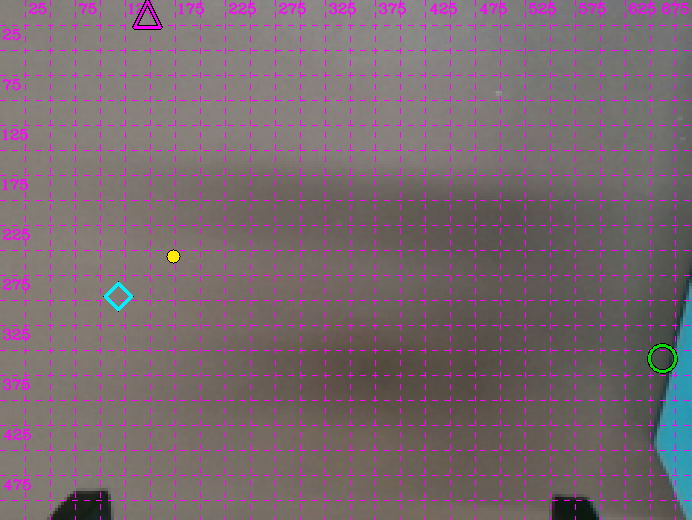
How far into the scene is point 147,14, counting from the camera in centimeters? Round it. 33 cm
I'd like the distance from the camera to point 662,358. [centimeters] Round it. 36 cm
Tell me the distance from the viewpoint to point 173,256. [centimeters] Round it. 36 cm
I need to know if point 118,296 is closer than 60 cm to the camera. yes
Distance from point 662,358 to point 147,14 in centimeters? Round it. 29 cm
